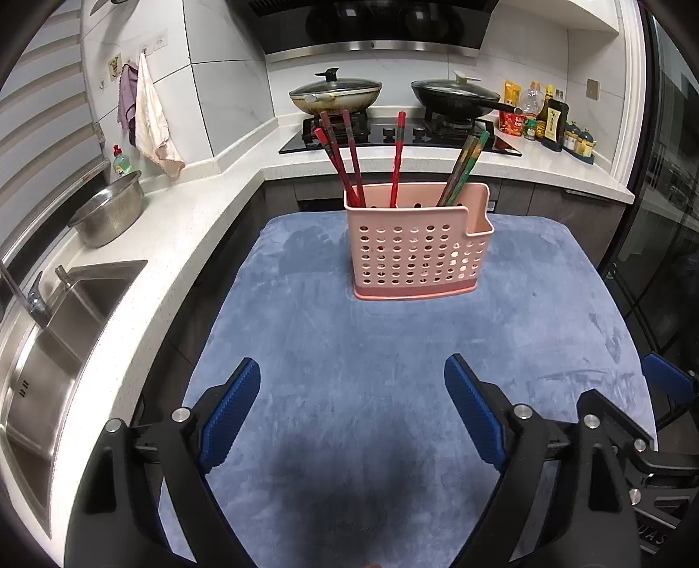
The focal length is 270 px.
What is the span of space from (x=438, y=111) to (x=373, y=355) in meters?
0.84

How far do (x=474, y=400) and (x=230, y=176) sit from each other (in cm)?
74.6

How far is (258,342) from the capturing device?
1.126 feet

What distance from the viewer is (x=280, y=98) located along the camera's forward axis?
98.3cm

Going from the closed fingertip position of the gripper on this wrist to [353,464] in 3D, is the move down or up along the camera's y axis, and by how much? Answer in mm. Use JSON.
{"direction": "down", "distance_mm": 149}

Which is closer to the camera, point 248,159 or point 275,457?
point 275,457

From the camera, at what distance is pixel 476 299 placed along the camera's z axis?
0.36m

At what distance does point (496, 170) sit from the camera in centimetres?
60.4

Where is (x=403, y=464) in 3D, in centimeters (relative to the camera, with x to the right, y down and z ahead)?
(5.4, 18.3, 22.4)

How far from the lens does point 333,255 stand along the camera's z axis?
17.78 inches

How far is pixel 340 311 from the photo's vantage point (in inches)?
14.54

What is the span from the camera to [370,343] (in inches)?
13.00

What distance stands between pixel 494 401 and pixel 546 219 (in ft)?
2.01

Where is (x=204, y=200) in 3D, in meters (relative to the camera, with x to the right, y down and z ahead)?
(-0.348, -0.199, 0.552)

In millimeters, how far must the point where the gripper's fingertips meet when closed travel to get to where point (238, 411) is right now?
63

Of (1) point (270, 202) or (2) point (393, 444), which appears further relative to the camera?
(1) point (270, 202)

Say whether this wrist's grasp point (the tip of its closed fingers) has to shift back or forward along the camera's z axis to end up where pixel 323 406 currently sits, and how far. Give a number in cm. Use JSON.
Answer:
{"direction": "forward", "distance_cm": 14.8}

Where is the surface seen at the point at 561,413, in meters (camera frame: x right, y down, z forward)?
(0.258, 0.159, 0.223)

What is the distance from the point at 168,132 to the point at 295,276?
0.63 metres

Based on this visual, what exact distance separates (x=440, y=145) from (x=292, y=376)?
719 mm

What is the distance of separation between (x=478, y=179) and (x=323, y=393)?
26.20 inches

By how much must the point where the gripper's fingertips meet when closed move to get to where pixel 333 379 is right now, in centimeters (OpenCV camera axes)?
(-2.0, 7.7, 17.0)

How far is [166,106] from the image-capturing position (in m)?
0.50

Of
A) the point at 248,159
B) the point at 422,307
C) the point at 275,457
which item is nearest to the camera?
the point at 275,457

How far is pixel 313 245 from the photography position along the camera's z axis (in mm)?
475

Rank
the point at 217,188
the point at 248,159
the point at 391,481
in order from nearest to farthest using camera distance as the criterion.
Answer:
the point at 391,481
the point at 217,188
the point at 248,159

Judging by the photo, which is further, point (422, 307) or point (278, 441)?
point (422, 307)
